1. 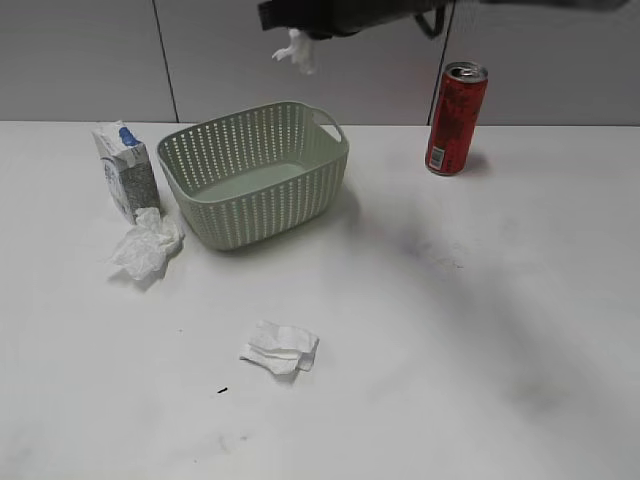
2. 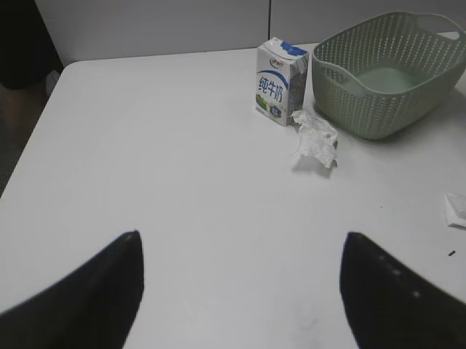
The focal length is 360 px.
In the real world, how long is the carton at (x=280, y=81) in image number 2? 11.4 centimeters
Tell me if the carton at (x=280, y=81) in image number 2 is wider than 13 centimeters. No
